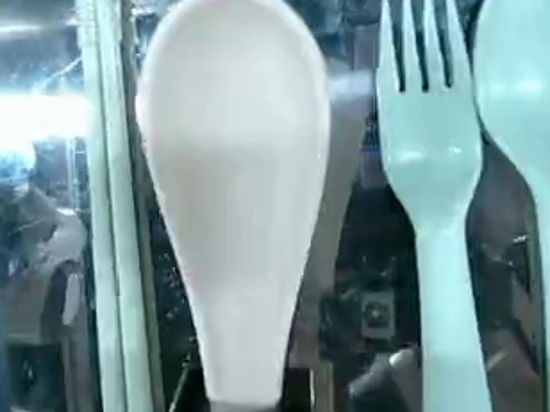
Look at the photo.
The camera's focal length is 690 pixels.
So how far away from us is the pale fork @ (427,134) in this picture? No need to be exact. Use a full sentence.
The pale fork @ (427,134) lies at roughly 17 cm from the camera.
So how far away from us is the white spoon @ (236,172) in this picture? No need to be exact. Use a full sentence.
The white spoon @ (236,172) lies at roughly 14 cm from the camera.
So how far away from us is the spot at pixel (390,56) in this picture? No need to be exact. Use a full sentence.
The spot at pixel (390,56) lies at roughly 17 cm from the camera.
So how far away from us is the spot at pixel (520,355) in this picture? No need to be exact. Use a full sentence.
The spot at pixel (520,355) lies at roughly 18 cm from the camera.
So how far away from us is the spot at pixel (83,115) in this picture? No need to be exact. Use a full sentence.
The spot at pixel (83,115) lies at roughly 20 cm from the camera.
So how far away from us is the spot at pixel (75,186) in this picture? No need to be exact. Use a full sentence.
The spot at pixel (75,186) lies at roughly 20 cm from the camera.
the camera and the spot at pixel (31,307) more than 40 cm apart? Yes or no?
no
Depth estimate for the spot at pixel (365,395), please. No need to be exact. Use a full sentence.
Along the camera's viewing axis, the spot at pixel (365,395) is 19 cm out.
